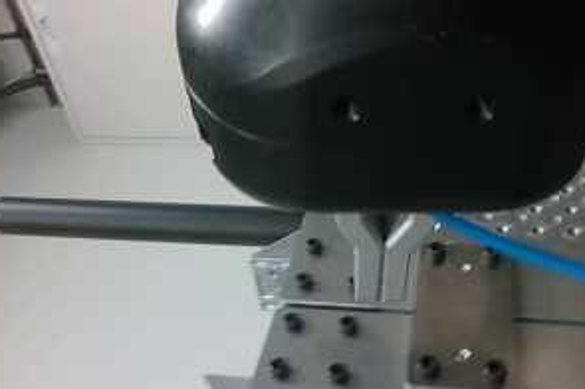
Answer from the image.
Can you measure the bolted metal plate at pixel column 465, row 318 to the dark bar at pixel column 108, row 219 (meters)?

Best guess: 0.283 meters.

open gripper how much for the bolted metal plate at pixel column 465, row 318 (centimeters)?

Around 4.9 centimeters, I'd say.

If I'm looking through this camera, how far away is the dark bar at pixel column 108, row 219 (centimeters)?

The dark bar at pixel column 108, row 219 sits about 45.1 centimeters away.

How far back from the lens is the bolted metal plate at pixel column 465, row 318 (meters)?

0.305 meters from the camera.

